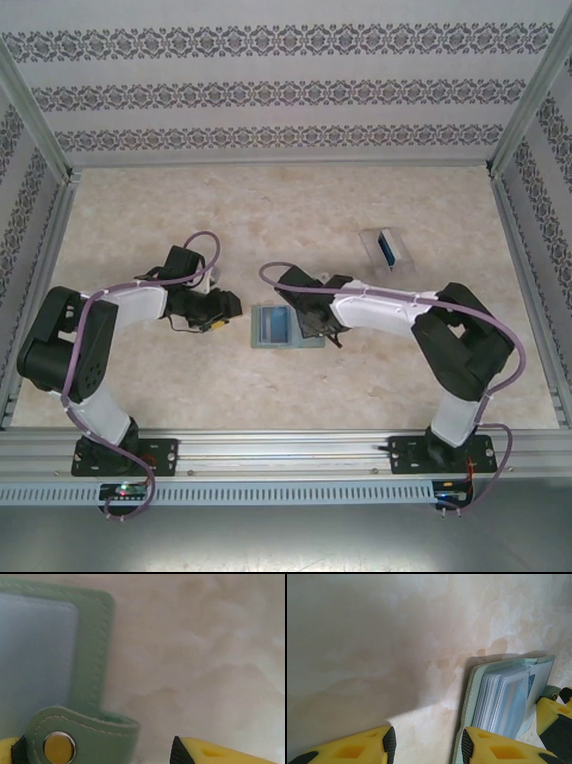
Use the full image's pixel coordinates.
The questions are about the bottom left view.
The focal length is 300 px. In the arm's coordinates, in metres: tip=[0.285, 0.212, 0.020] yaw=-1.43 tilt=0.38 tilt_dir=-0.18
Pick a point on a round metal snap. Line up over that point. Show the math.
Round metal snap: pixel (56, 747)
Spot straight below the gripper: (100, 752)
Gap right in the picture ≈ -0.014 m
Gap up in the picture ≈ 0.002 m
Picture right, in the arm's axes = (cos(yaw), sin(yaw)) = (cos(-1.43), sin(-1.43)) = (0.140, -0.990)
Picture up, in the arm's axes = (-sin(yaw), cos(yaw)) = (0.990, 0.140)
Move = gap right × picture right + gap up × picture up = -0.014 × (0.140, -0.990) + 0.002 × (0.990, 0.140) = (0.000, 0.014) m
Target = tip + move = (0.285, 0.212) + (0.000, 0.014) = (0.285, 0.226) m
Length of the move = √(0.000² + 0.014²) = 0.014 m
Lined up before the move (within 0.02 m)? 0.014 < 0.02, so yes
